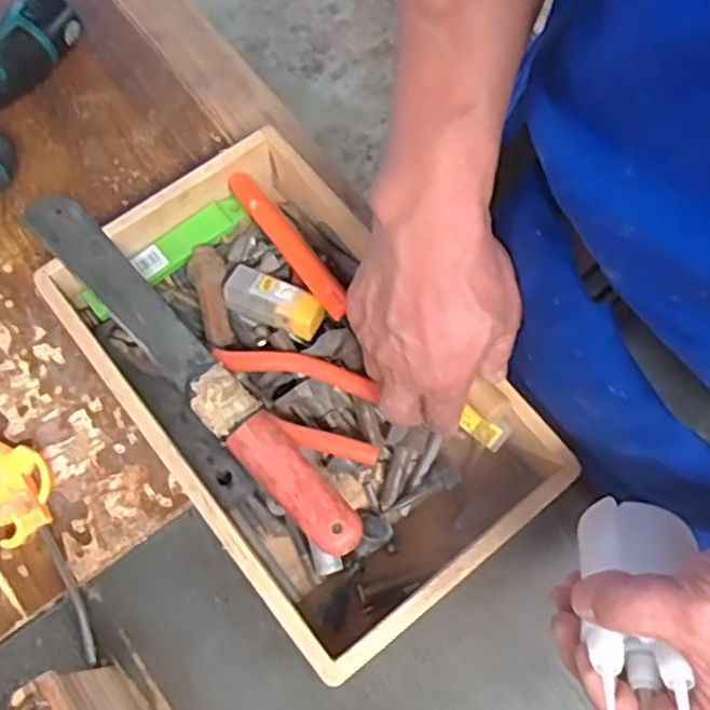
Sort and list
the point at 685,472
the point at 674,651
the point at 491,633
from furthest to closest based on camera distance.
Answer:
the point at 491,633
the point at 685,472
the point at 674,651

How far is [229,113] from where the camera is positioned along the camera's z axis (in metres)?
0.630

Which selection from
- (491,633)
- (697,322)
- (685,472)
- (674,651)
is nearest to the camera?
(697,322)

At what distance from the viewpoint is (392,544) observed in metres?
0.474

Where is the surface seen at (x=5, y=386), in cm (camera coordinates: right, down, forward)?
(-25.4, 2.3, 53.0)

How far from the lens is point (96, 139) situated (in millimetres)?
611

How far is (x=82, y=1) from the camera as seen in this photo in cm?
68.1

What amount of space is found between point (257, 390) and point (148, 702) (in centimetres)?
20.8

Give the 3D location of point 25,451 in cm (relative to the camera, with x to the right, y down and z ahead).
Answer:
(-22.2, 6.5, 49.0)

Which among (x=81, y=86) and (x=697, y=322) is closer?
(x=697, y=322)

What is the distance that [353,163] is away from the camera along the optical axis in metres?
1.684

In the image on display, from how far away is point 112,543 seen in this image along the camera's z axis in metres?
0.489

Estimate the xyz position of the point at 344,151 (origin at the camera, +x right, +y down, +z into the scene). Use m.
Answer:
(-0.024, -0.475, 1.701)

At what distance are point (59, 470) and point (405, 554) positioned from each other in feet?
0.803

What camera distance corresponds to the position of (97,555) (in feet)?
1.595

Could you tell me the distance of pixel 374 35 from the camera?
1.826 meters

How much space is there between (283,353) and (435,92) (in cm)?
21.1

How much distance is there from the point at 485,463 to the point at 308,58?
1553 millimetres

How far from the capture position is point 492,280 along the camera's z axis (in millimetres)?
375

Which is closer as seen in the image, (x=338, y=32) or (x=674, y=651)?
(x=674, y=651)

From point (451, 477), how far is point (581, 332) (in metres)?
0.163

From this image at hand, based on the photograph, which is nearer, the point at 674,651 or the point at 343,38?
the point at 674,651

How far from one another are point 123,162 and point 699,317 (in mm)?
482
